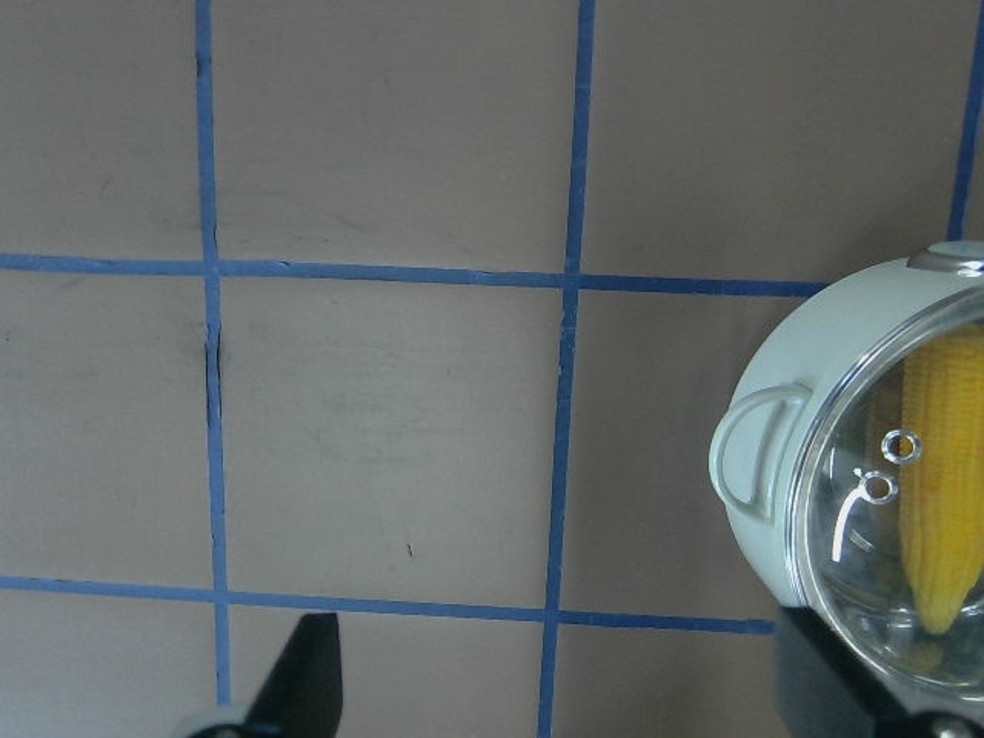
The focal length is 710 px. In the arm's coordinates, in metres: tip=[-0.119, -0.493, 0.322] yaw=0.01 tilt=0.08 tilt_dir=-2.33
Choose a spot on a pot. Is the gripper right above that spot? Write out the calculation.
Pot: pixel (769, 398)
Where the gripper would land: (541, 379)
Offset right in the image ≈ 0.112 m
Offset up in the image ≈ 0.011 m (as if seen from straight overhead; perspective puts the point's pixel below the landing spot)
Image right, in the arm's axes = (cos(yaw), sin(yaw)) = (cos(0.01), sin(0.01)) = (1.000, 0.010)
Image up, in the arm's axes = (-sin(yaw), cos(yaw)) = (-0.010, 1.000)
Move = offset right × image right + offset up × image up = 0.112 × (1.000, 0.010) + 0.011 × (-0.010, 1.000) = (0.112, 0.012) m
Target = tip + move = (-0.119, -0.493) + (0.112, 0.012) = (-0.007, -0.481) m
Length of the move = √(0.112² + 0.012²) = 0.113 m
Lined up (within 0.02 m)? 0.113 ≥ 0.02, so no
